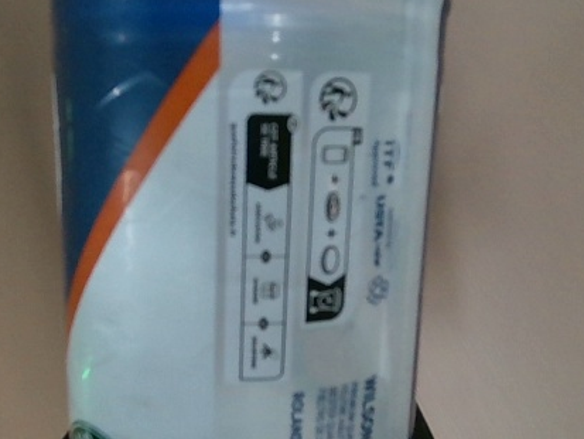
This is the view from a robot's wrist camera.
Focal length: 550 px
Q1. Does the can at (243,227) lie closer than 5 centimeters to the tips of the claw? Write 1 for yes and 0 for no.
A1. 0

